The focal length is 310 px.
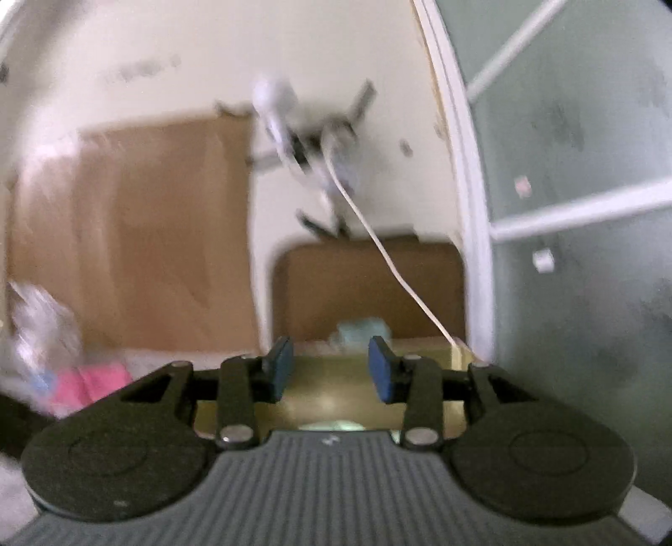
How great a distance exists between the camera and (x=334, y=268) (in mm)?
534

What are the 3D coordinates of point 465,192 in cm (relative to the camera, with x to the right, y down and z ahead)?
(27.1, -15.5, 55.4)

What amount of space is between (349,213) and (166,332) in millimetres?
411

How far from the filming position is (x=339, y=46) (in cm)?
57.8

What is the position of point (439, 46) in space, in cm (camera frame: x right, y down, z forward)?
(25.7, -51.2, 53.9)

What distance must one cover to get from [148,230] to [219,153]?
0.656 feet

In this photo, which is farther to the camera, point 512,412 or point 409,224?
point 409,224

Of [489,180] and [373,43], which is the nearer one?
[489,180]

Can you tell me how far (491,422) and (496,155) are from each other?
1.760 ft

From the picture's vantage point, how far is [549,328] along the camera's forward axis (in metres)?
0.356

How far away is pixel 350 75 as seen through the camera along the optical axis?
57.9 cm

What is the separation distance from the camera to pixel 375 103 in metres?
0.582

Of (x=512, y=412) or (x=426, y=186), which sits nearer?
(x=512, y=412)

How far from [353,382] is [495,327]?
27.7 centimetres

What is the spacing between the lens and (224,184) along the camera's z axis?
54.3 centimetres

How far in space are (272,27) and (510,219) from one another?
0.662m

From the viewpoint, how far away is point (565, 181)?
1.005 feet

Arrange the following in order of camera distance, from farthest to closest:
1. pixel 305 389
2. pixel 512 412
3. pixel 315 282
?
pixel 315 282, pixel 305 389, pixel 512 412

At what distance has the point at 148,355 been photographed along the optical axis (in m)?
0.532

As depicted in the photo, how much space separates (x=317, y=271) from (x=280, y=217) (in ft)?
0.396

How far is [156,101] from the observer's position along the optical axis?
0.536m

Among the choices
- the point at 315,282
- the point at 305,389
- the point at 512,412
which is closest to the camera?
the point at 512,412

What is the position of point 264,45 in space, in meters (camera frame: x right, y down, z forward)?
(-0.139, -0.513, 0.562)
